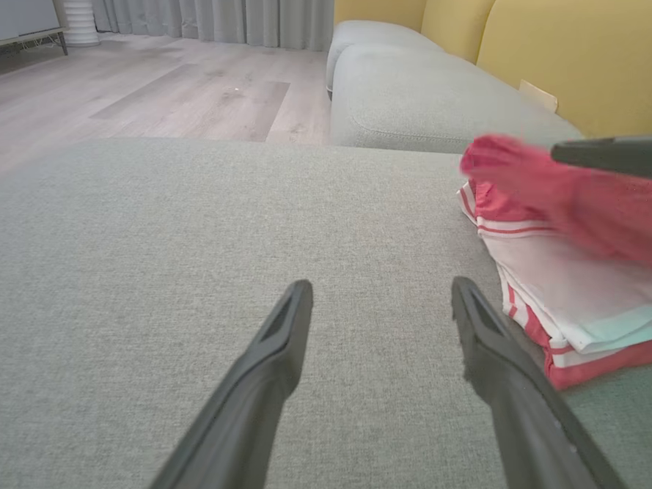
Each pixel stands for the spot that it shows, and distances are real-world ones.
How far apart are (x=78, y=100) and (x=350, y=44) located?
49.47 inches

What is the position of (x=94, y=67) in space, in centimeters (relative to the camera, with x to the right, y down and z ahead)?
(-136.9, -106.0, 233.3)

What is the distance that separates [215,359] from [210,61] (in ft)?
9.679

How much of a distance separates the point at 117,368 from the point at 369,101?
70.4 cm

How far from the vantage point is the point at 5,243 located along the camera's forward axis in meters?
0.287

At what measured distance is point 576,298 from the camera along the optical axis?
0.671ft

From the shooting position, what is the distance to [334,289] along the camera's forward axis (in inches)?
9.49

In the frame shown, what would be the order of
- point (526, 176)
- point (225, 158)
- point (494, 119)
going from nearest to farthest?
point (526, 176)
point (225, 158)
point (494, 119)

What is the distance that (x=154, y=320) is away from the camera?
0.730 ft

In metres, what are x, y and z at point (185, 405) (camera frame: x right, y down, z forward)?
(-0.069, 0.080, 0.183)

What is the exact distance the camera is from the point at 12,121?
1.518m

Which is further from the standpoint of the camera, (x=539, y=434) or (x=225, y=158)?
(x=225, y=158)

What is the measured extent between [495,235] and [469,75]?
3.235ft

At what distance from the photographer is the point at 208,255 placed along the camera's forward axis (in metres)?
0.267

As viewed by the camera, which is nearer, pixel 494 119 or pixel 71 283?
pixel 71 283

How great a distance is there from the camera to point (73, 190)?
35.0 cm

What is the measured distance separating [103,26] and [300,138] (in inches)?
120.50

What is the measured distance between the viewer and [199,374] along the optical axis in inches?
7.70

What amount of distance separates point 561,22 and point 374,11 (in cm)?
191.0

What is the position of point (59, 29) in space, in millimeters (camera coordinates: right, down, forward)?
(-1683, -1366, 2483)

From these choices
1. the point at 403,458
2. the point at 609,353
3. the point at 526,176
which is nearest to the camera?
the point at 403,458

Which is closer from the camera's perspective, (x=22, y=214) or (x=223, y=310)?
(x=223, y=310)

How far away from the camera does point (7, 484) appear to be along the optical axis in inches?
6.23
